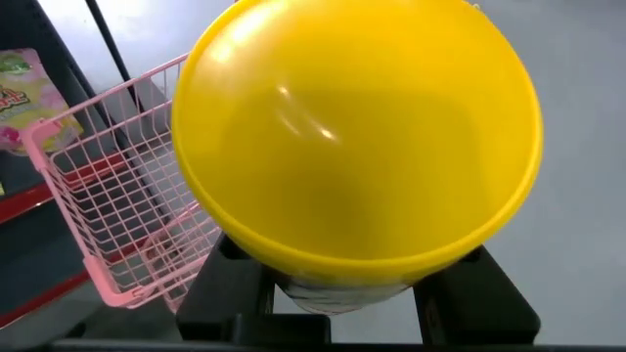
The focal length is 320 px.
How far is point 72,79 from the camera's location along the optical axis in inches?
26.36

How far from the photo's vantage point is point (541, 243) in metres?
1.144

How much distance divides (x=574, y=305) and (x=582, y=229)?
0.282 m

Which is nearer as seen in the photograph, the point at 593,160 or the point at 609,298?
the point at 609,298

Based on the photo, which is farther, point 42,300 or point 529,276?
point 529,276

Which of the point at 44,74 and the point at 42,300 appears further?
the point at 42,300

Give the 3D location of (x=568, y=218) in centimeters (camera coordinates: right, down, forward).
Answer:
(94.1, 14.2, 118.7)

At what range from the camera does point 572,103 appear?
143.8cm

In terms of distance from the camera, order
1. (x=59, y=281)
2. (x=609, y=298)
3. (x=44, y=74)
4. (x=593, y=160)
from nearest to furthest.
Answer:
(x=44, y=74)
(x=59, y=281)
(x=609, y=298)
(x=593, y=160)

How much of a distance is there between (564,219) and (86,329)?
1639 millimetres

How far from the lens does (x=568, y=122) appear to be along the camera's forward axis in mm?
1384

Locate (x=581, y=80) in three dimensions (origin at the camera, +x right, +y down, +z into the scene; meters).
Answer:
(1.260, -0.467, 1.511)

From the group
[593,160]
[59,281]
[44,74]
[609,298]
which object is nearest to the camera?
[44,74]

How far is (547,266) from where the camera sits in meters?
1.112

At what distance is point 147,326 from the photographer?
0.993 metres

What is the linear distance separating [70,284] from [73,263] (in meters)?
0.065

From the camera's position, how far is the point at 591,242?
1152mm

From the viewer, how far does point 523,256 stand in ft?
3.677

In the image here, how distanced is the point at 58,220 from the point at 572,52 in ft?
7.428

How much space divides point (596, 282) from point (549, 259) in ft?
0.517

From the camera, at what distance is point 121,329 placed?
0.977 metres

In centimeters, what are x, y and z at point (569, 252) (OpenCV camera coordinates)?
(90.2, 25.6, 113.5)

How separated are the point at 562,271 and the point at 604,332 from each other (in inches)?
7.81
